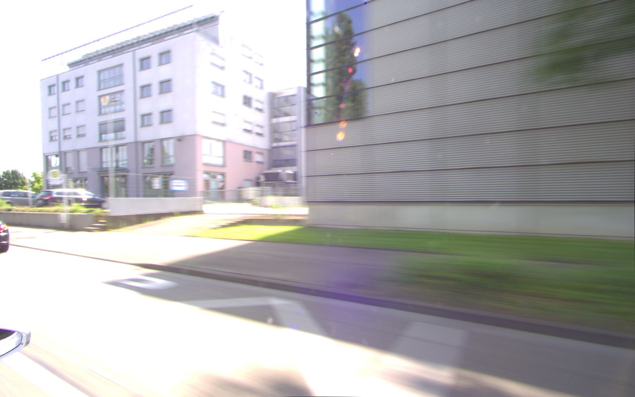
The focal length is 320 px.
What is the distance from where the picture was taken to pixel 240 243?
35.4 ft

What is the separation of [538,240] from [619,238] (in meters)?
2.25

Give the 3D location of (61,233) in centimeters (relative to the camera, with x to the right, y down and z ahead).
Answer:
(-1226, 133, 1551)

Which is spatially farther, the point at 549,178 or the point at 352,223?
the point at 352,223

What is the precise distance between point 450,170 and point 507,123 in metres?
2.24

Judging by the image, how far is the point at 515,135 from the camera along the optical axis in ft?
34.6

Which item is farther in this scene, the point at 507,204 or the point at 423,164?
the point at 423,164

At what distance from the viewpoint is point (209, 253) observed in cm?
910

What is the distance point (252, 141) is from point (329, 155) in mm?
27310

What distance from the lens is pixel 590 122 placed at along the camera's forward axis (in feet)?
31.4

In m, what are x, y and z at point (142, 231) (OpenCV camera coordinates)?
(-8.25, 1.20, 15.29)

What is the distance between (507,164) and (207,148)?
96.2 feet

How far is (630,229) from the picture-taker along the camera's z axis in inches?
361

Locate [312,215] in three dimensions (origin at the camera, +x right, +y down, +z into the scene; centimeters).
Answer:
(-27, 49, 1473)

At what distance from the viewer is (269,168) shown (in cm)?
4241

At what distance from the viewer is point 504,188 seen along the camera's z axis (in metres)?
10.7

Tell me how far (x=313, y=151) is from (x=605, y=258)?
10.4 m

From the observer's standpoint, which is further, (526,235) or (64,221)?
(64,221)

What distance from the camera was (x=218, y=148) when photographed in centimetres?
3465

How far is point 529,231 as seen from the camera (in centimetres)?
1040

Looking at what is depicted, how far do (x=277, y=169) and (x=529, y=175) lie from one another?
109 ft

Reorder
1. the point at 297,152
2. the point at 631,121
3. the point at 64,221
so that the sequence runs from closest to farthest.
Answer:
the point at 631,121
the point at 64,221
the point at 297,152

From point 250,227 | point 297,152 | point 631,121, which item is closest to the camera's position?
point 631,121
